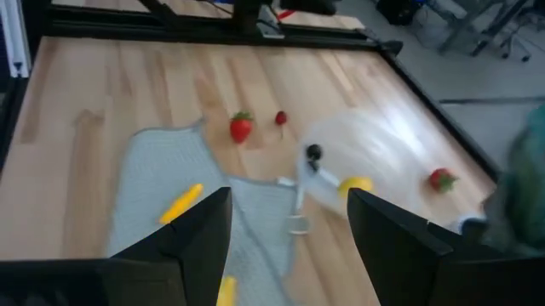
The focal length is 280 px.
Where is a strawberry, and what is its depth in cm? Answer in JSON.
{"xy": [241, 121], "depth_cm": 40.6}
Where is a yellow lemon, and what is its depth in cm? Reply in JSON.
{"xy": [362, 181], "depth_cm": 36.9}
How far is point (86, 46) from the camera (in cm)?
47.0
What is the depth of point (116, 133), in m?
0.38
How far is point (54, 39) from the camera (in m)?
0.46
